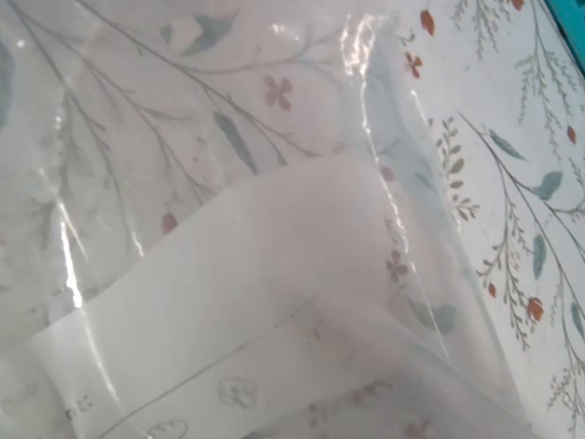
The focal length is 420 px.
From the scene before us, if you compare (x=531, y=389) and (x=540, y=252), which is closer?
(x=531, y=389)

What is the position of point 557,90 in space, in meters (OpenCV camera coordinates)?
(0.153, -0.068, 0.263)

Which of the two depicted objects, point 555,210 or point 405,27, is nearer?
point 405,27

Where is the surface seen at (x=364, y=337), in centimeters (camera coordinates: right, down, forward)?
(2.9, 4.5, 16.9)

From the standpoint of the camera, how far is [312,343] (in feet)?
0.519

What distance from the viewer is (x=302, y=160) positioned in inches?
6.86

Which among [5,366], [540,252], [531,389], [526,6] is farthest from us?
[526,6]

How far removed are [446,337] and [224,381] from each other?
0.103m

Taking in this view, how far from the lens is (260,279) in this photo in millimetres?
155

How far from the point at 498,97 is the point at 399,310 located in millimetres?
128

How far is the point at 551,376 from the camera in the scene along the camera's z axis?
0.212 meters

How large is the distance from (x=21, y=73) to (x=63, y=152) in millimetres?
26

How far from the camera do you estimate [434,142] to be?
209mm

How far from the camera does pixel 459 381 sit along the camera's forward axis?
186mm

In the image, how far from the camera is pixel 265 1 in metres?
0.183

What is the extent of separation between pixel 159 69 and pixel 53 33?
3.4 cm

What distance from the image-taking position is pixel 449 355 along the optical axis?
186 millimetres

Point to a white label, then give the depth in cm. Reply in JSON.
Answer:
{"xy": [225, 304], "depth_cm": 14.7}
